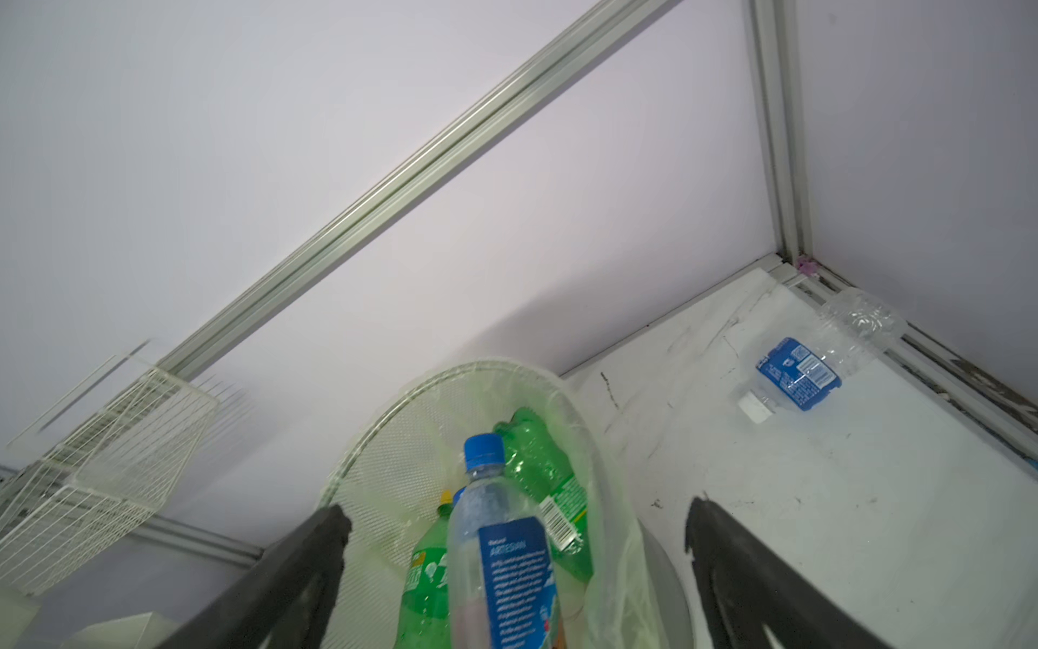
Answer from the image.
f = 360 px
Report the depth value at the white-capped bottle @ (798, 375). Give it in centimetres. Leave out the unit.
39.7
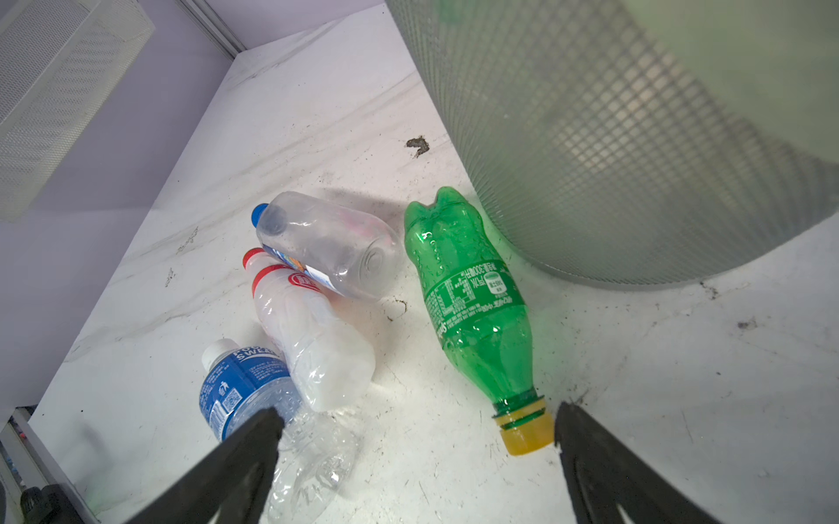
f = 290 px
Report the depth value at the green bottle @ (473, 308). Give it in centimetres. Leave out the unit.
17.0
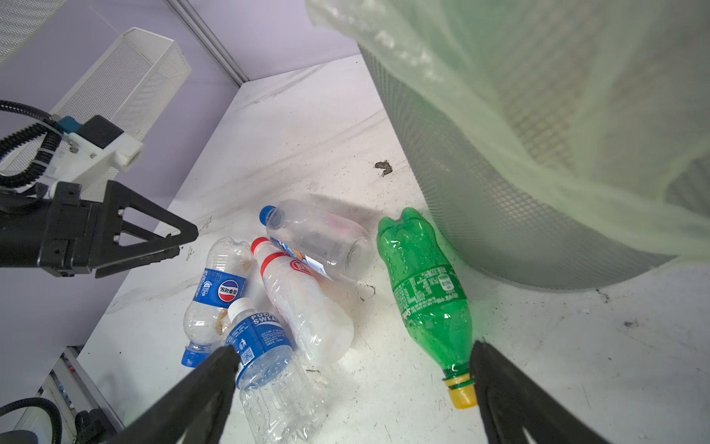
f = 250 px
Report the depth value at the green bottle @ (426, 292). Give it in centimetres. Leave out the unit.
20.9
